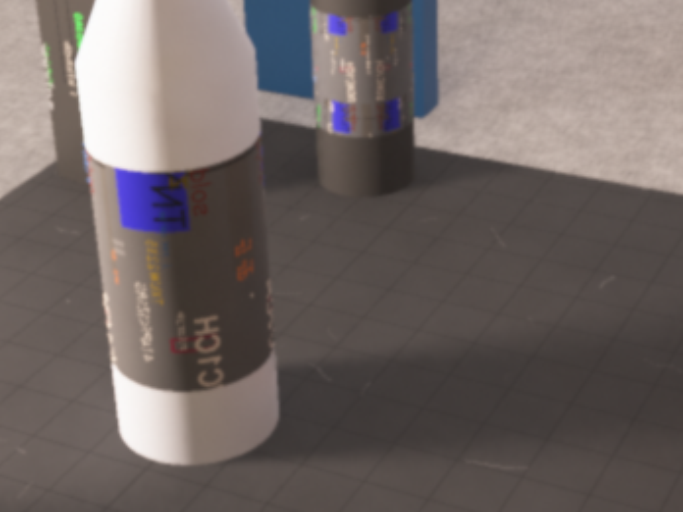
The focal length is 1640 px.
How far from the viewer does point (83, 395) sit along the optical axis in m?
0.81

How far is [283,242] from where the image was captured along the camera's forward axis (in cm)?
94.0

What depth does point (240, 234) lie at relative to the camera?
712mm

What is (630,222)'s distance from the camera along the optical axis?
94.5 cm

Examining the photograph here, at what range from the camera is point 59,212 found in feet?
3.22

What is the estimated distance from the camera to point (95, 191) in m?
0.71

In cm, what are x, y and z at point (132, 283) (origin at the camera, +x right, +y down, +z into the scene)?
(-9.1, 1.2, 71.5)

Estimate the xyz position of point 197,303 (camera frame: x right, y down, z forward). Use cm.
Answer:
(-6.3, 2.0, 71.5)

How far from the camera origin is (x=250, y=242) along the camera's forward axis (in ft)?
2.36

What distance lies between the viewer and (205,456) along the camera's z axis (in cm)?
75.4

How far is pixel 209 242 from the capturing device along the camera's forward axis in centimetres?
70.3
